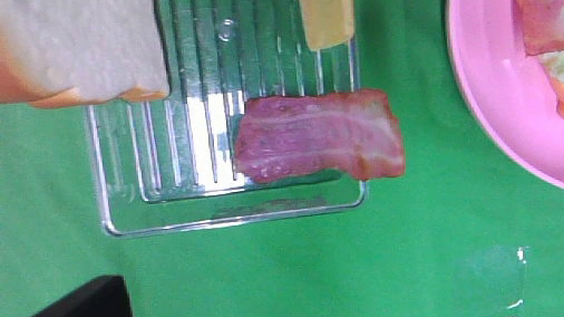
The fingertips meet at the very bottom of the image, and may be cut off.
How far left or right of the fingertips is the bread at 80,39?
10.8 cm to the left
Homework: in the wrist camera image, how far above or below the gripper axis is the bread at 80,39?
4.1 cm up
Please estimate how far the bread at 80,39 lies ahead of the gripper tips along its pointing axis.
Approx. 12.6 cm
